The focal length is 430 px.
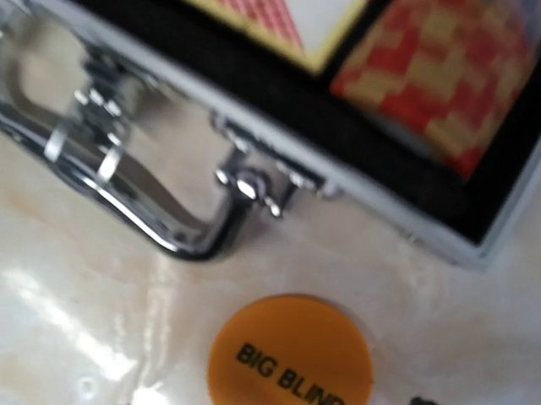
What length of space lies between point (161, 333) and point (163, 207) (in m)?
0.039

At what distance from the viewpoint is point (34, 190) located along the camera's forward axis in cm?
13.0

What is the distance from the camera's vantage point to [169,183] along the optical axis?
0.414 ft

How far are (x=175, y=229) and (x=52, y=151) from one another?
1.69 inches

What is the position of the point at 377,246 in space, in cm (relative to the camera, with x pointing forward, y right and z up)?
(12.3, 3.2, -1.3)

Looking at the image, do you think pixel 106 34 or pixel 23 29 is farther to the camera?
pixel 23 29

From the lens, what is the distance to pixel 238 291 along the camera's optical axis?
0.409 ft

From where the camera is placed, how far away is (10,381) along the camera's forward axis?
0.127 meters

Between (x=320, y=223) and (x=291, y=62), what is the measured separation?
0.153 ft

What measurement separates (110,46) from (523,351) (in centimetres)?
14.8

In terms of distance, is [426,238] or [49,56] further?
[49,56]

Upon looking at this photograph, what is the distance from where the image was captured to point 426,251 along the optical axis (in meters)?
0.123

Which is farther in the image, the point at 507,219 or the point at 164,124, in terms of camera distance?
the point at 164,124

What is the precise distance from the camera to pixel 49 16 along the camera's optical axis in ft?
0.346

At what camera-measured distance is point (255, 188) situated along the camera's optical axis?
9.8 cm

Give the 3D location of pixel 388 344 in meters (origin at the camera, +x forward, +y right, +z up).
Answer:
(0.122, 0.036, -0.042)

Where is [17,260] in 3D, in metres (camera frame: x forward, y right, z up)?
(0.129, -0.082, -0.019)

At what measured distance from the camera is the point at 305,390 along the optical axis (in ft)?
0.387

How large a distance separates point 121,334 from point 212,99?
78mm

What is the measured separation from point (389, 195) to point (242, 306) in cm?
5.7

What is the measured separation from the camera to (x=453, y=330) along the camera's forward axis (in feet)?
0.397
